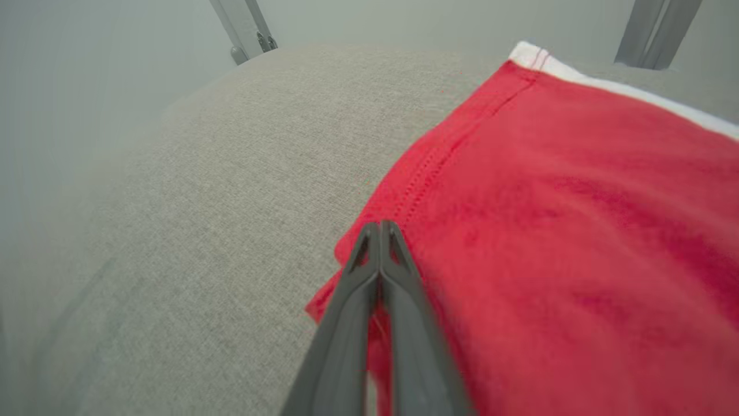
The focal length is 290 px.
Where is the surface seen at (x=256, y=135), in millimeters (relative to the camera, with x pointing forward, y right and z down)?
(256, -102, -64)

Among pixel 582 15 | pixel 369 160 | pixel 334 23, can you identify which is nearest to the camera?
pixel 369 160

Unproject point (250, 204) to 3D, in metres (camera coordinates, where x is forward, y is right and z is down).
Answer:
(0.198, -0.083, -0.001)

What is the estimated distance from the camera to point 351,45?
0.378 m

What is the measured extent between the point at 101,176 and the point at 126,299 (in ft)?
0.668

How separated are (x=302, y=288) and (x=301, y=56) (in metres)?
0.353

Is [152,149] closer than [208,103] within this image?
Yes

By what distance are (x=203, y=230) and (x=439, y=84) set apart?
0.221 meters

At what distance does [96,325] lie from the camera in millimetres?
174

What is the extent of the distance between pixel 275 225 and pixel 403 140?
0.346 ft

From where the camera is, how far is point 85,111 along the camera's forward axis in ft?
2.176

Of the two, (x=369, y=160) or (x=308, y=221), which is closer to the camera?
(x=308, y=221)

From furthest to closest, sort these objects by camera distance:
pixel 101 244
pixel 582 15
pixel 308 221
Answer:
pixel 582 15
pixel 101 244
pixel 308 221

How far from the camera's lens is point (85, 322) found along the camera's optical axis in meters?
0.179

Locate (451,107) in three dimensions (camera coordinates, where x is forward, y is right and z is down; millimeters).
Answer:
(218, 63, -76)

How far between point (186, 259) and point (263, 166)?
0.279ft

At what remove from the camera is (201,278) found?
0.170 m

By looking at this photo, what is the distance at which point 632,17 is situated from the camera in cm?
39.7

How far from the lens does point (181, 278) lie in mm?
174

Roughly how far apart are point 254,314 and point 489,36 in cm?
62.1

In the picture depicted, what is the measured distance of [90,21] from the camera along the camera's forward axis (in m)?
0.615

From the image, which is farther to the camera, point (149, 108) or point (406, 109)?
point (149, 108)

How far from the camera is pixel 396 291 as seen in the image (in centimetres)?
7.4
